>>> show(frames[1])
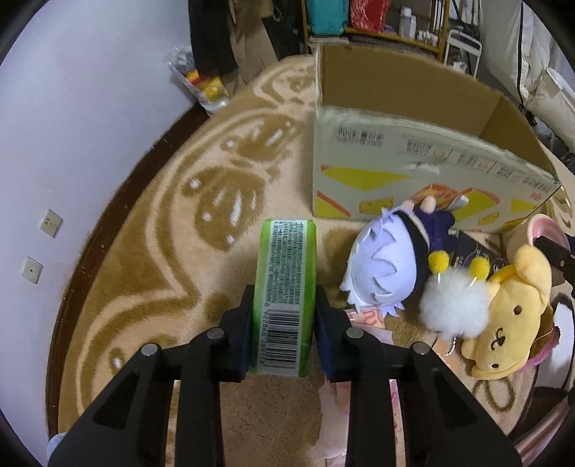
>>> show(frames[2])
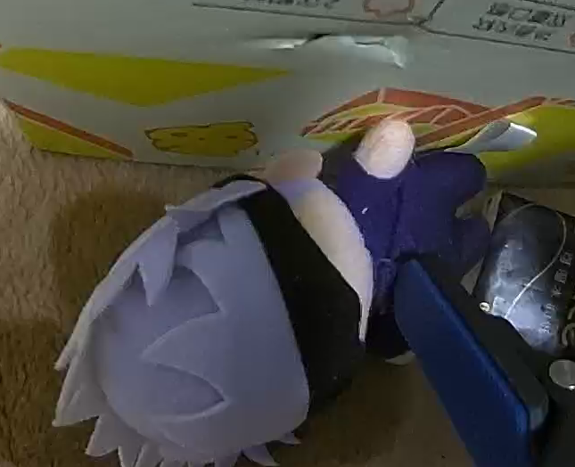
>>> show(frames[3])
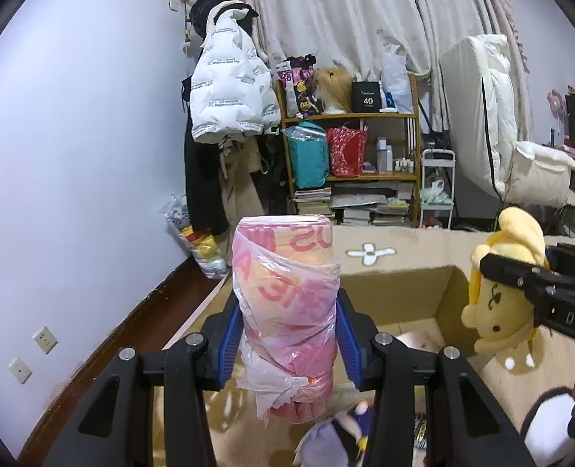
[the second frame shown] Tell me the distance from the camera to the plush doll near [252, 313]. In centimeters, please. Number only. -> 10
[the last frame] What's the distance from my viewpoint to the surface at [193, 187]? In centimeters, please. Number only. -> 103
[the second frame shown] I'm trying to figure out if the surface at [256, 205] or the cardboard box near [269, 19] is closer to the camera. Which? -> cardboard box near [269, 19]
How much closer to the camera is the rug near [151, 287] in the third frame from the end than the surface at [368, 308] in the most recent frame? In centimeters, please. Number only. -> 12
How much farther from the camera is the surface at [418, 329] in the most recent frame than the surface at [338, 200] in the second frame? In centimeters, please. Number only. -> 18
